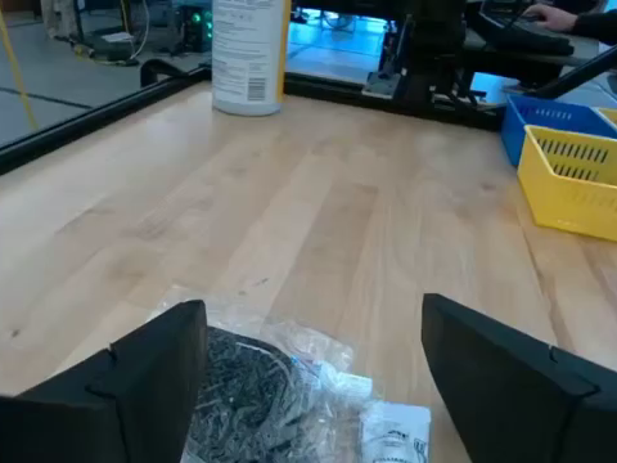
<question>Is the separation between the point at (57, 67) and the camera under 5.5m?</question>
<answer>yes</answer>
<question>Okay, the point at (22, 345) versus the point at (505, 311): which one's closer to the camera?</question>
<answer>the point at (22, 345)</answer>
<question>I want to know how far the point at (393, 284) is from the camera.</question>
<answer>0.317m</answer>
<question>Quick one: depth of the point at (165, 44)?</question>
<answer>4.184m</answer>
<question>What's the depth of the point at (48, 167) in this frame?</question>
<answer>0.399m</answer>
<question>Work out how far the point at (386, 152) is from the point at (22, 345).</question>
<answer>0.439m</answer>
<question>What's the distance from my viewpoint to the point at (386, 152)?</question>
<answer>0.535m</answer>
